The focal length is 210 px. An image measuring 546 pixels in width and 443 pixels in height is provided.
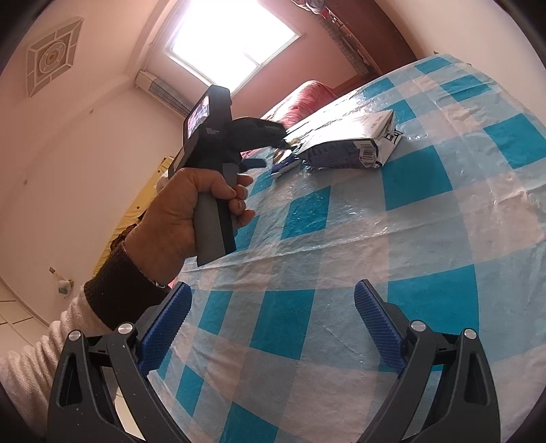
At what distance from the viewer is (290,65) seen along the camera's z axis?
2031 millimetres

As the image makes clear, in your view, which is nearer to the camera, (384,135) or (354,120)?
(384,135)

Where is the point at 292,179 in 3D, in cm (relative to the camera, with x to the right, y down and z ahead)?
(2.4, -6.3, 28.4)

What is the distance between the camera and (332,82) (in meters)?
2.072

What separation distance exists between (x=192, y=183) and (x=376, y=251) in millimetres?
163

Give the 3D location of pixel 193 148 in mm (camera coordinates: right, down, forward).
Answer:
(-77, -73, 180)

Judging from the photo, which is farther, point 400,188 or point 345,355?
point 400,188

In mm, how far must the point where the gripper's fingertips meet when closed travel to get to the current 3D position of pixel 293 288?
47

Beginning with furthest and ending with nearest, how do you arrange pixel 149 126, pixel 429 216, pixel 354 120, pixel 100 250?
pixel 149 126, pixel 100 250, pixel 354 120, pixel 429 216

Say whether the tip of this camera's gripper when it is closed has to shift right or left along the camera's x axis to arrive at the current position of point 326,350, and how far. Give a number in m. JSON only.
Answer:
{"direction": "right", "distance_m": 0.032}

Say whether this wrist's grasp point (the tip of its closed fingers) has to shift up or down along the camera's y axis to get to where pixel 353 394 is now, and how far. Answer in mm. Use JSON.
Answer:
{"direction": "down", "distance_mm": 59}

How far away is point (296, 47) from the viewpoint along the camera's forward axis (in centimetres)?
180.2

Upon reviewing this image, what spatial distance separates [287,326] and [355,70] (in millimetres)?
2738

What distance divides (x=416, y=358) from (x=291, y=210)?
20.5cm

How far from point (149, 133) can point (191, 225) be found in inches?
127.22

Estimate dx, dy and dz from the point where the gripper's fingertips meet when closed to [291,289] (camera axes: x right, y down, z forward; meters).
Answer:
(0.013, 0.017, 0.042)

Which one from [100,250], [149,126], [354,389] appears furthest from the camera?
[149,126]

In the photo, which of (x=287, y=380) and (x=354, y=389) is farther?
(x=287, y=380)

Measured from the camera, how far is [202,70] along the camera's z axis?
91.66 inches

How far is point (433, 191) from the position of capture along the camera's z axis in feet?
0.391

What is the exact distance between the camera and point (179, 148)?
2.814 meters

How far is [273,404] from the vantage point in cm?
11.1

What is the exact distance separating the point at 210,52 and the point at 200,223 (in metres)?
3.167

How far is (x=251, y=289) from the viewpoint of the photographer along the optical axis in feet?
0.692

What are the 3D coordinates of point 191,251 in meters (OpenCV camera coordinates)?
(-0.076, 0.024, 0.182)

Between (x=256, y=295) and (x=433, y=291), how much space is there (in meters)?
0.157

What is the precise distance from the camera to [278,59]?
77.99 inches
